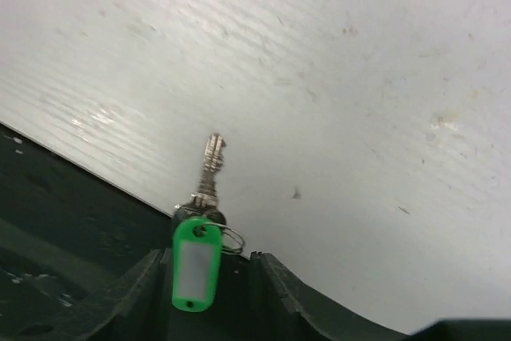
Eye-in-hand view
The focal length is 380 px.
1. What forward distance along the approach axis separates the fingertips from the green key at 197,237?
The green key at 197,237 is 0.8 in ahead.
